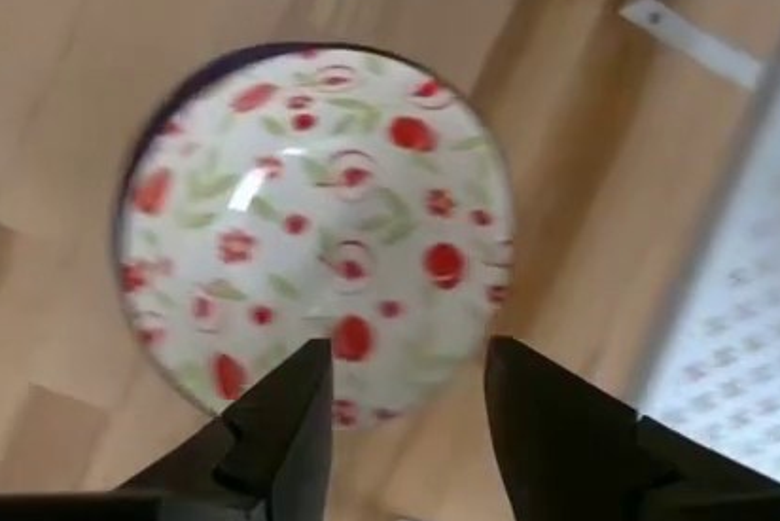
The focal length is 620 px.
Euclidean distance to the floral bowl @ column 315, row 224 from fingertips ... 12.5 centimetres
